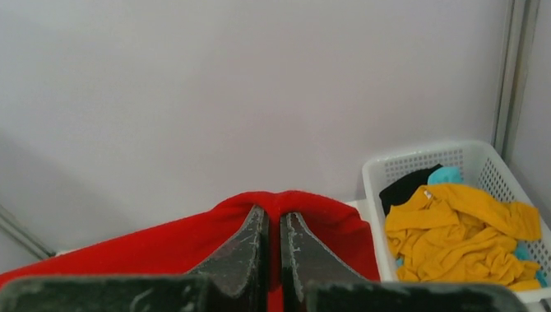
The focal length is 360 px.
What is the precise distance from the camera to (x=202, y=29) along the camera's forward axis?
0.600m

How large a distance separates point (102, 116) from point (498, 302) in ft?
2.588

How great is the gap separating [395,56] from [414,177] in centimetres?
25.9

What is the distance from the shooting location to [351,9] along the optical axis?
1.871 feet

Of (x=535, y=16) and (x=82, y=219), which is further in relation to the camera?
(x=82, y=219)

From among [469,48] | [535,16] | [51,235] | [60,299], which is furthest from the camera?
[51,235]

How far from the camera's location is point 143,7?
58.1 centimetres

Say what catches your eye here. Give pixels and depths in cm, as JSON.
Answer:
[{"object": "orange-yellow t-shirt", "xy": [456, 232], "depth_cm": 60.4}, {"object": "red cloth", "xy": [143, 257], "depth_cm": 18.3}]

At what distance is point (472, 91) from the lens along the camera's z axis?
0.660 meters

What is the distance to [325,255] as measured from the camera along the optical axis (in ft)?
0.286

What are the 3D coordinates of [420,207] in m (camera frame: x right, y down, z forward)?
(0.277, 0.097, 0.667)

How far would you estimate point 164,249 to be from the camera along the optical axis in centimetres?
17.9

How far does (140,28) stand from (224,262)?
2.007ft

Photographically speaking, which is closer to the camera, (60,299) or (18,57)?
(60,299)

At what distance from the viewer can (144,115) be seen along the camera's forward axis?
0.718 metres

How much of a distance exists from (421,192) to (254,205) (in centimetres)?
62.3

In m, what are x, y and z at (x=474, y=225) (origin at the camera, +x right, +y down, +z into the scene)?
(0.346, 0.121, 0.603)

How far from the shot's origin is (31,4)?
58.4 cm
